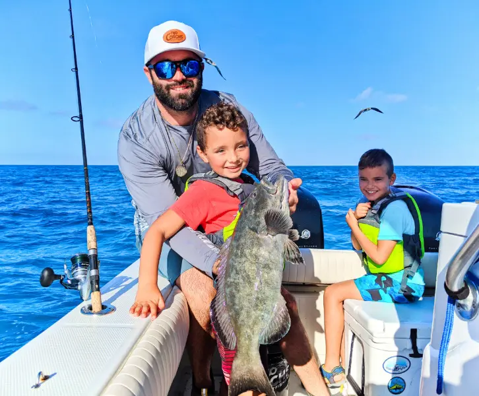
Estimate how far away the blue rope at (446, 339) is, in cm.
149.8
